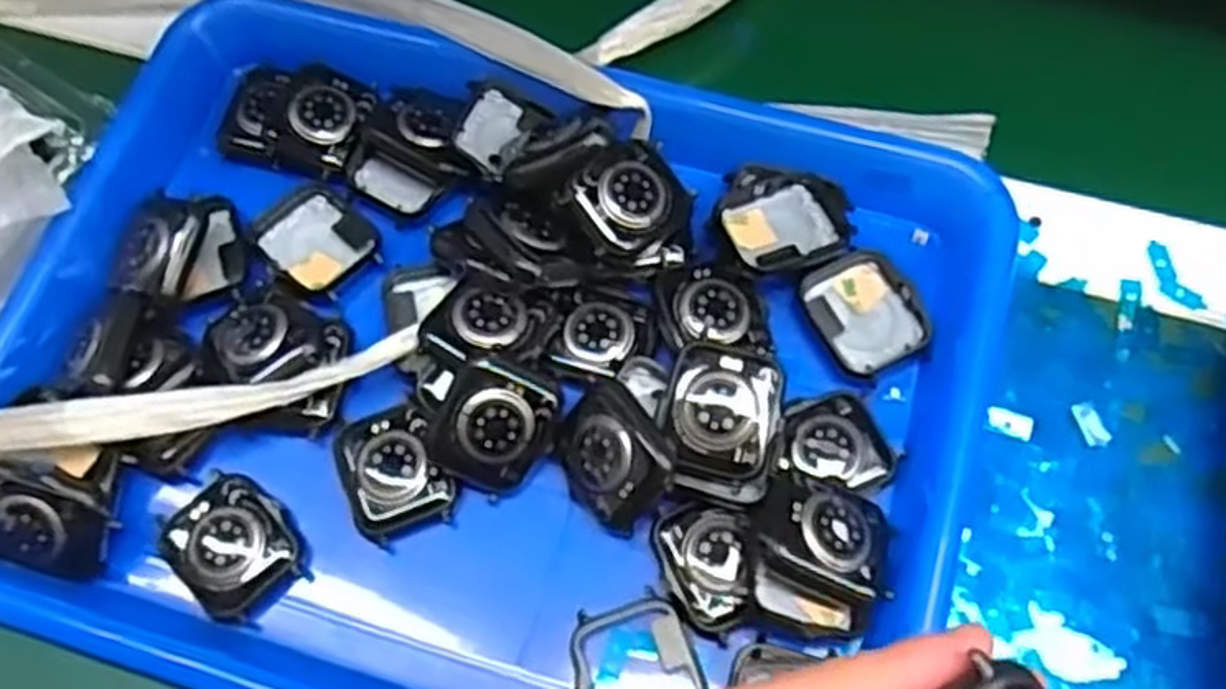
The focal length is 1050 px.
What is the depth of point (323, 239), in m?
0.393
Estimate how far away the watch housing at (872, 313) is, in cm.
37.4
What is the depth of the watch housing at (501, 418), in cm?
35.2
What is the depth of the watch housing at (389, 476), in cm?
36.0
